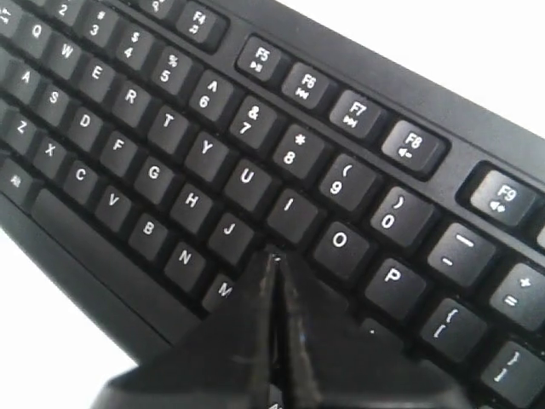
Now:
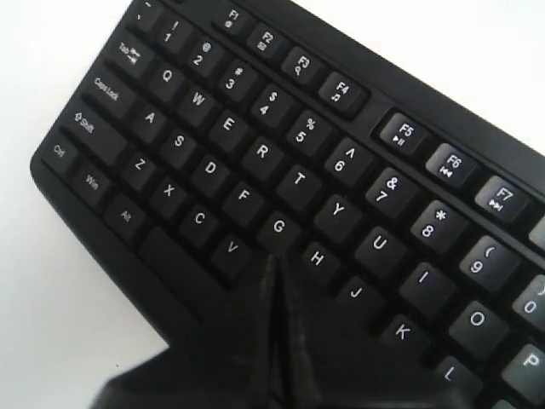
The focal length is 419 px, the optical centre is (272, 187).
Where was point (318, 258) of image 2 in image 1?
[191, 200]
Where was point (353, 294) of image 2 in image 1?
[225, 231]
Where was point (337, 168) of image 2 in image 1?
[201, 104]
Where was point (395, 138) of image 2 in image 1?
[251, 65]
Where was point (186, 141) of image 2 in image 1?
[61, 97]
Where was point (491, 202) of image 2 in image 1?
[344, 119]
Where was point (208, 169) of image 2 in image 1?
[82, 123]
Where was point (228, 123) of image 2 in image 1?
[96, 71]
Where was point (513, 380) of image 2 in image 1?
[374, 298]
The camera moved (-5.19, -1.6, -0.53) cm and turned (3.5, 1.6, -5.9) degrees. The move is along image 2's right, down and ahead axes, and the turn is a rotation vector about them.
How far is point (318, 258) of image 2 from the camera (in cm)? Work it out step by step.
In image 1: (191, 200)
Lens distortion: small
Without the rotation = (191, 200) rotated by (-3.5, -1.6, 5.9) degrees = (176, 217)
Shift in x = 176 - 318 = -142 px
Pixels from centre = 176 - 272 = -96 px
Depth = (focal length · move right - pixels from centre · move ahead) / shift = (419 · (-5.19) - (-96) · (-0.53)) / (-142) = (-2174.61 - 50.88) / (-142) = -2225.49 / (-142) = 15.7 cm
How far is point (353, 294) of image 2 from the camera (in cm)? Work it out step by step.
In image 1: (225, 231)
Lens distortion: small
Without the rotation = (225, 231) rotated by (-3.5, -1.6, 5.9) degrees = (207, 251)
Shift in x = 207 - 353 = -146 px
Pixels from centre = 207 - 272 = -65 px
Depth = (focal length · move right - pixels from centre · move ahead) / shift = (419 · (-5.19) - (-65) · (-0.53)) / (-146) = (-2174.61 - 34.45) / (-146) = -2209.06 / (-146) = 15.1 cm
